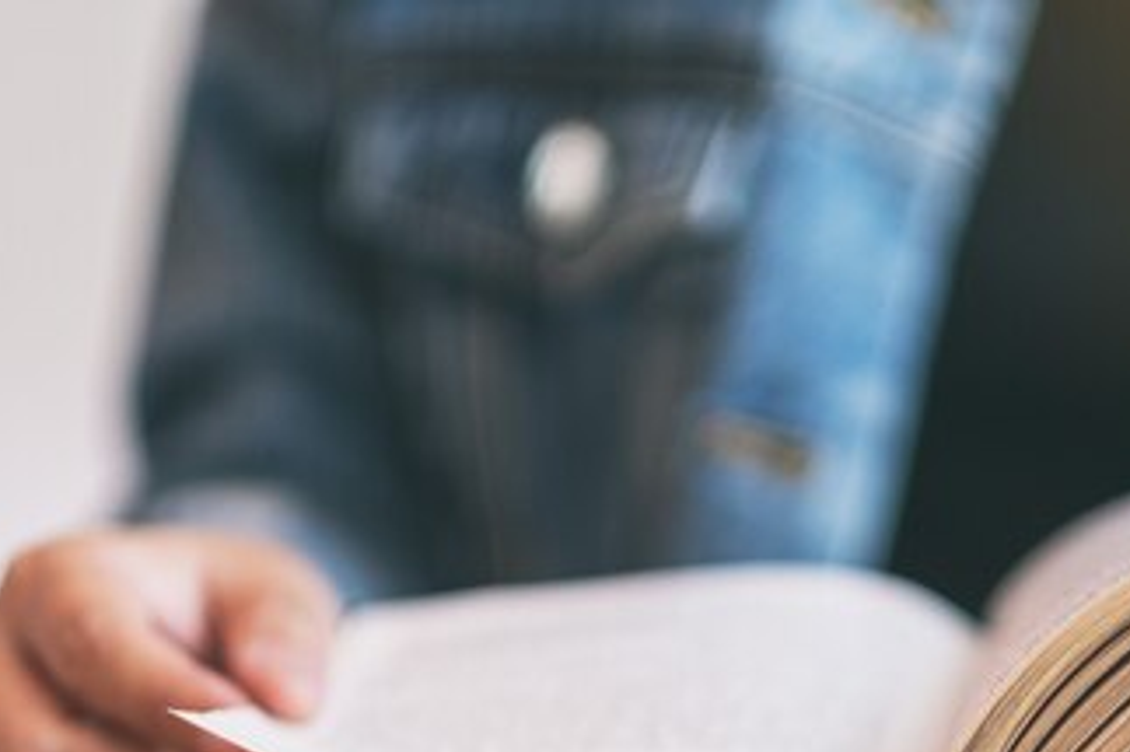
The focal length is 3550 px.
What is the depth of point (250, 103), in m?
0.794
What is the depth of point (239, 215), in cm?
79.3
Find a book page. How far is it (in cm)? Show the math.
Pixel: (652, 722)
Edge pixels: (190, 715), (946, 722)
Span in the image = √((946 − 190)² + (722 − 715)²) = 756 px
Physical span ≈ 11.2 cm
Distance = focal length × physical span / span in the image = 3550 × 11.2 / 756 = 52.6 cm
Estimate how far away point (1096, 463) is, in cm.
76.6
